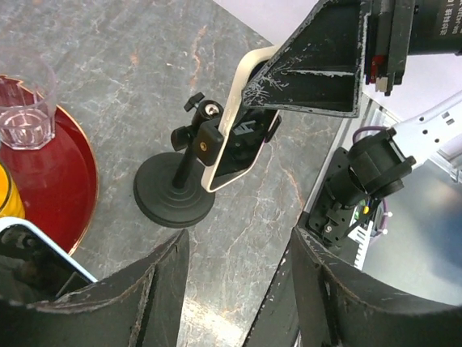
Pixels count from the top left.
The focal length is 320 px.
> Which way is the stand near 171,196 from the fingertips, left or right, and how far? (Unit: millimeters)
Left by 94 mm.
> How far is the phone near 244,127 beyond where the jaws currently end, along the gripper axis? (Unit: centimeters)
About 15.1 cm.
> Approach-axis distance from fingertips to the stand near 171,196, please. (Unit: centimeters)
About 18.8 cm.
